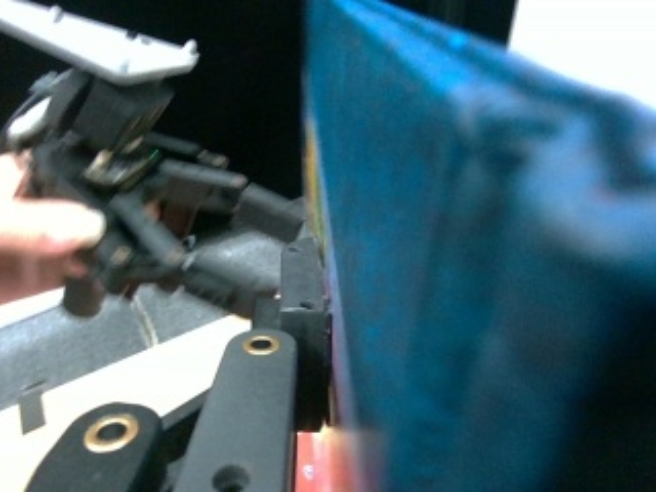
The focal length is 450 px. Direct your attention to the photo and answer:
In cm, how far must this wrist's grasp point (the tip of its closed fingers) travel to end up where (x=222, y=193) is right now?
15.8

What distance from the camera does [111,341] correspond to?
137.0 centimetres

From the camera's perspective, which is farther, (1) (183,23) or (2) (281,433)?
(1) (183,23)

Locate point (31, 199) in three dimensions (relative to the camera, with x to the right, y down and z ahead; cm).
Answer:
(-14.4, -2.2, 20.6)

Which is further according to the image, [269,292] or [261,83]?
[261,83]

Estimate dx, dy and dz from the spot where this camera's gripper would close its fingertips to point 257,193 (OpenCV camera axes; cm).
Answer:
(-4.3, -3.7, 14.7)

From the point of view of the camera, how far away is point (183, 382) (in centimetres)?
41.6

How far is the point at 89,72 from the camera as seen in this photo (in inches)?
7.39

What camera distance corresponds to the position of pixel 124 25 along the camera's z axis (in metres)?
1.045

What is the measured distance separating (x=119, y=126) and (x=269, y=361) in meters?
0.179

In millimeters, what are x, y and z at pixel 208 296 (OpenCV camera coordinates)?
(-53, 22, 193)

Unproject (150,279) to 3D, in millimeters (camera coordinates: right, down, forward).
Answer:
(-74, 14, 182)

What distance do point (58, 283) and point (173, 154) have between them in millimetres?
104

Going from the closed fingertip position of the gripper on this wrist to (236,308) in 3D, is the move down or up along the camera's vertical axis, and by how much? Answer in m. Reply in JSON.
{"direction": "down", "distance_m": 0.021}

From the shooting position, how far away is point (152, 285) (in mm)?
184

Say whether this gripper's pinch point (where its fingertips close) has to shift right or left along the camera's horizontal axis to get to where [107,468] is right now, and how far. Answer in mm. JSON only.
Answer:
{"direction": "left", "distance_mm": 27}

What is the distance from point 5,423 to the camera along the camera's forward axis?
38.1 centimetres

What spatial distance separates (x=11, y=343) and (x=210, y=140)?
3.005ft

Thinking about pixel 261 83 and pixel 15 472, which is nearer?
pixel 15 472

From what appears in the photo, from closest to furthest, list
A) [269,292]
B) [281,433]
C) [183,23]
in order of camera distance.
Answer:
[281,433], [269,292], [183,23]

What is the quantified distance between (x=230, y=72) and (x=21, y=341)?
1083 millimetres

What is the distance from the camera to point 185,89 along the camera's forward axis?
1.222 m

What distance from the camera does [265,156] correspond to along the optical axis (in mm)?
1525

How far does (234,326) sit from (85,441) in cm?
43.5

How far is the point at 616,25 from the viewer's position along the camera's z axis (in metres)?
1.274

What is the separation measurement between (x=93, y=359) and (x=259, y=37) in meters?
1.077

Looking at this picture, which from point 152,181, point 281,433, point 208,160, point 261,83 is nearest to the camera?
point 281,433
